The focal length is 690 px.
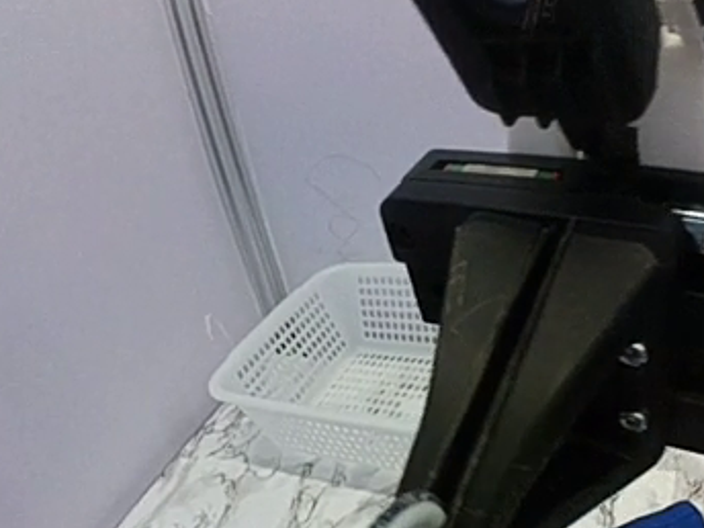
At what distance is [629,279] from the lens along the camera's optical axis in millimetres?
121

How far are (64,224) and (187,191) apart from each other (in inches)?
7.17

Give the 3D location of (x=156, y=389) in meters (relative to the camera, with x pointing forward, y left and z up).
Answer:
(0.778, 0.231, -0.140)

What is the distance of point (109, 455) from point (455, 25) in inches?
27.99

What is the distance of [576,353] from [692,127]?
0.195 feet

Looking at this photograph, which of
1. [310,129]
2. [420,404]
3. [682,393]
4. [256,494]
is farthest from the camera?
[310,129]

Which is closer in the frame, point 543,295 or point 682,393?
point 543,295

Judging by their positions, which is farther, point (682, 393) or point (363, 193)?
point (363, 193)

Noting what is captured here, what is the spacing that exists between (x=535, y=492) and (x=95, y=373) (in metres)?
0.66

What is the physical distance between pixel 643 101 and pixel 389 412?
25.78 inches

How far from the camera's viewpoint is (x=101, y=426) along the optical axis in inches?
27.95

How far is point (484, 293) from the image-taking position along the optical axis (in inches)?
5.23

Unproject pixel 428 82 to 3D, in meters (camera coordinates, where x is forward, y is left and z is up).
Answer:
(0.698, -0.075, 0.188)

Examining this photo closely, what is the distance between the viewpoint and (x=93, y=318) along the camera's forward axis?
27.79 inches

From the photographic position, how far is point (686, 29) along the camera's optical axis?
0.12m

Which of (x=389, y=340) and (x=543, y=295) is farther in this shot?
(x=389, y=340)

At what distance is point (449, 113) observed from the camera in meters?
0.70

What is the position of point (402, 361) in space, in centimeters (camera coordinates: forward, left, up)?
(82.3, -6.0, -11.7)

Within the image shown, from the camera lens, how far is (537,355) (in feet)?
0.40

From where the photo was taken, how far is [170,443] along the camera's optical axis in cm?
79.0

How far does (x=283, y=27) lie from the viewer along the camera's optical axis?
29.52 inches

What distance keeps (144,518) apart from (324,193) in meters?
0.43

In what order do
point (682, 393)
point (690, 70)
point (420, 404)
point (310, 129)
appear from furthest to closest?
point (310, 129) → point (420, 404) → point (682, 393) → point (690, 70)
